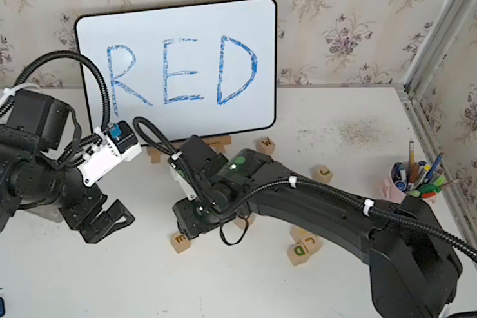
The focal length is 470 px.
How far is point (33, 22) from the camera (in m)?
1.11
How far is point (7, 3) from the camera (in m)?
1.07
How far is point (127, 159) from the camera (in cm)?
63.5
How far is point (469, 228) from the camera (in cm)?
102.2
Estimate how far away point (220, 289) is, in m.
0.90
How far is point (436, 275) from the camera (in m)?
0.51
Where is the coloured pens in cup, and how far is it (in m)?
(416, 179), 0.928 m
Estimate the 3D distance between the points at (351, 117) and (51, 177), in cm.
85.6
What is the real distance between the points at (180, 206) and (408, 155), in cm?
48.5
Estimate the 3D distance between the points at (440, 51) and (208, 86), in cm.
60.7
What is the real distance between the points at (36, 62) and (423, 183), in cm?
76.9
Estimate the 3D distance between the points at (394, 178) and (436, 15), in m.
0.45
